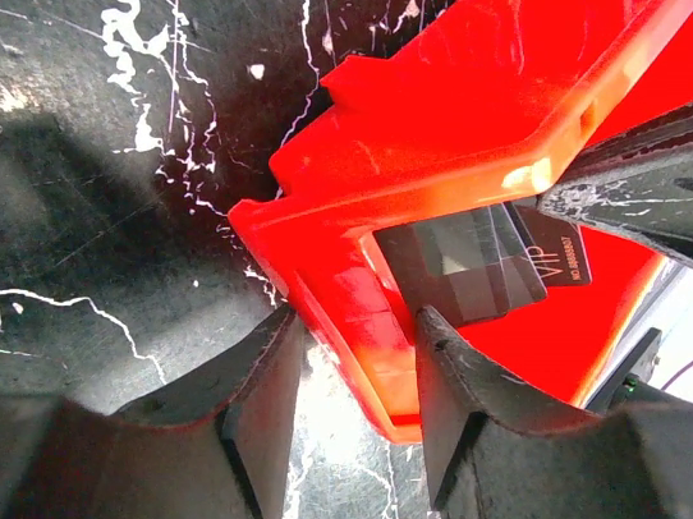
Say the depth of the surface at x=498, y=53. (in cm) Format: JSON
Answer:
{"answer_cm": 13.3}
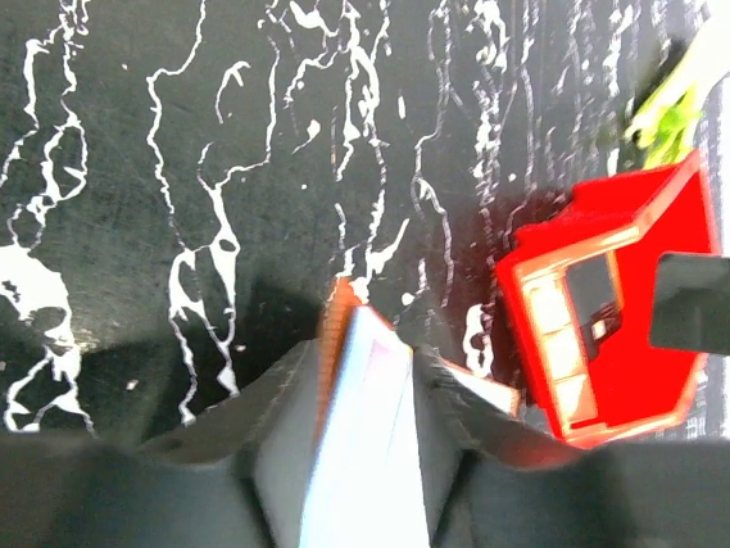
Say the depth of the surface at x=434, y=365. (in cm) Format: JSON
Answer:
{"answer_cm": 12.3}
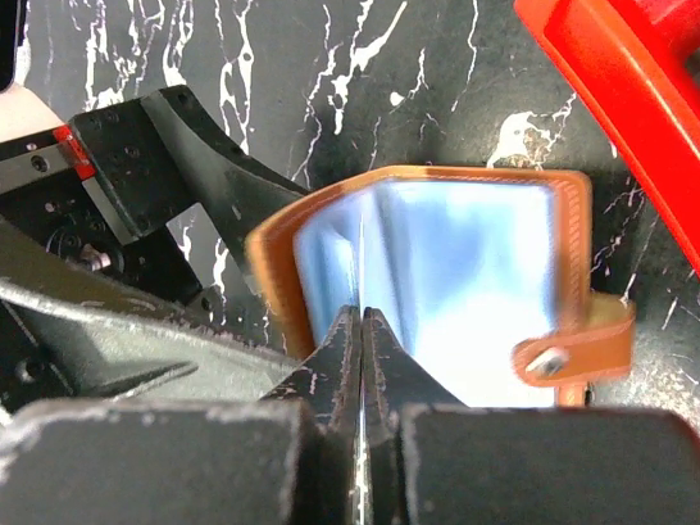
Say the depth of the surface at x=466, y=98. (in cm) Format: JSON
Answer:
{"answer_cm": 19.8}
